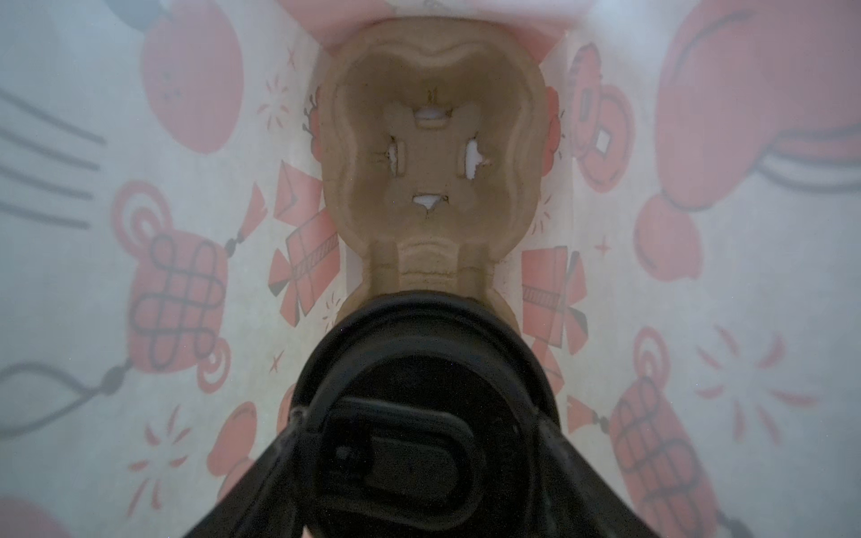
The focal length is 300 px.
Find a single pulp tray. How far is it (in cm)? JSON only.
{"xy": [432, 153], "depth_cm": 15.1}
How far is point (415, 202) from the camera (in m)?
0.153
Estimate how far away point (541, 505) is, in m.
0.065
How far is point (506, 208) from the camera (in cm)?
13.8
